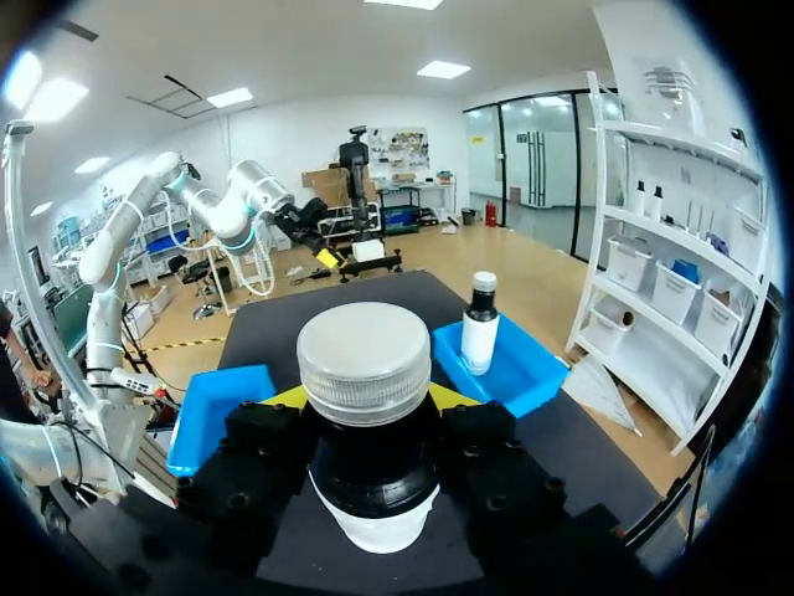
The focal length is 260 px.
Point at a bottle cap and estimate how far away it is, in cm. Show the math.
Position in the image: (362, 350)
Edges: (299, 365), (429, 365)
Size in the image = 429 − 299 = 130 px
True size ≈ 4.2 cm
Distance = focal length × true size / size in the image = 260 × 4.2 / 130 = 8.4 cm
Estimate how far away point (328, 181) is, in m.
3.73
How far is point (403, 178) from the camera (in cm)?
435.3
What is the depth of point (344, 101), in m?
3.52
